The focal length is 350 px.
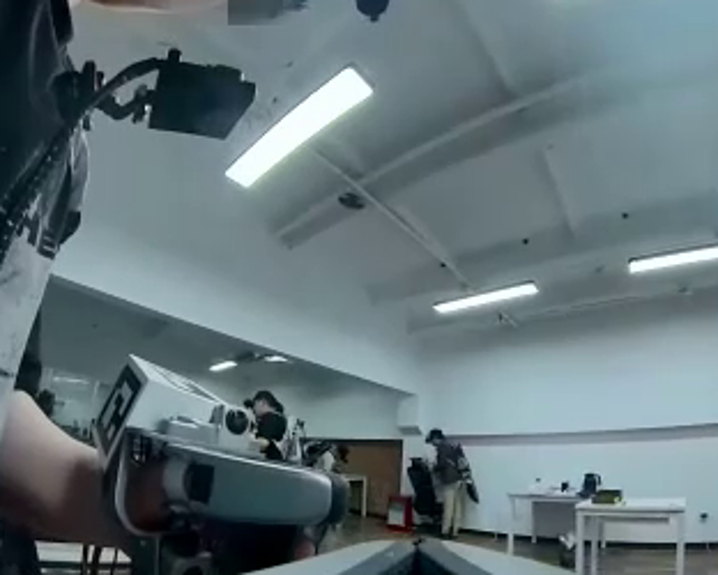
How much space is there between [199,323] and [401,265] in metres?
2.28

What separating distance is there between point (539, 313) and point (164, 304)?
4366 millimetres

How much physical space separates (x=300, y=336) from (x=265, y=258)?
982 millimetres

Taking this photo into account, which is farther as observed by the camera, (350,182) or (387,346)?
(387,346)

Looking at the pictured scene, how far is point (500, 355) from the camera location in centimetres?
487.8

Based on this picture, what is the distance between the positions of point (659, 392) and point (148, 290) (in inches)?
221.29

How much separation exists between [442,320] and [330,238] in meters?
2.04

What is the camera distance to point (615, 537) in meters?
2.67

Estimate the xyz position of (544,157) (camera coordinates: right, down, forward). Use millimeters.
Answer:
(1460, -1132, 2612)

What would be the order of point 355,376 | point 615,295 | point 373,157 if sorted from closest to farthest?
point 373,157 < point 615,295 < point 355,376

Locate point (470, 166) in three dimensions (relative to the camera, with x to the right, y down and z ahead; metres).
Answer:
(0.914, -1.059, 2.887)

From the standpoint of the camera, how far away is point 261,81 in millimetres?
2493

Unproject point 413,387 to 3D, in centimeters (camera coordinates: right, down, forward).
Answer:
(87.9, 164.6, 552.7)

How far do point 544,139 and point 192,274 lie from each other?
3.29 m

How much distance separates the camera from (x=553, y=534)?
3092 millimetres

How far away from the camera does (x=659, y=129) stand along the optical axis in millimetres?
2044

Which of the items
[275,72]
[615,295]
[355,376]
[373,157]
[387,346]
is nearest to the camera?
[275,72]

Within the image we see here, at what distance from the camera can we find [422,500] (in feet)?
14.23

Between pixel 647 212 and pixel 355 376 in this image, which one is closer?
pixel 647 212

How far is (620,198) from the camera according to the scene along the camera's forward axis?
8.712 ft

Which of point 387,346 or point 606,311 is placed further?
point 387,346

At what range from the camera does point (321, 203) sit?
11.627 feet

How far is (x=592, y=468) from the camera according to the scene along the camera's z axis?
130.08 inches
